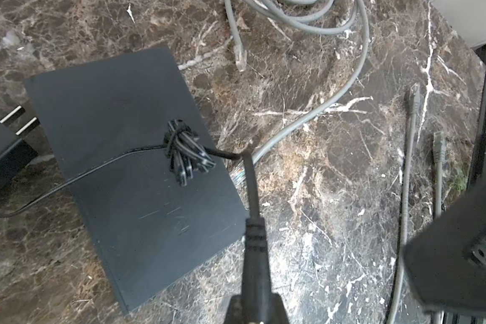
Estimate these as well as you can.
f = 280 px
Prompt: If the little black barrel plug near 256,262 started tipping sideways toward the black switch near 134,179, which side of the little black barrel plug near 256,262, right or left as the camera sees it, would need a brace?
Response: left

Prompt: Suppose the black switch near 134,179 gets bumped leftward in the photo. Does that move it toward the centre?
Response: no

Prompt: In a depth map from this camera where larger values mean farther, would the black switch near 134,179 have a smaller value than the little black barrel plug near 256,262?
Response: no

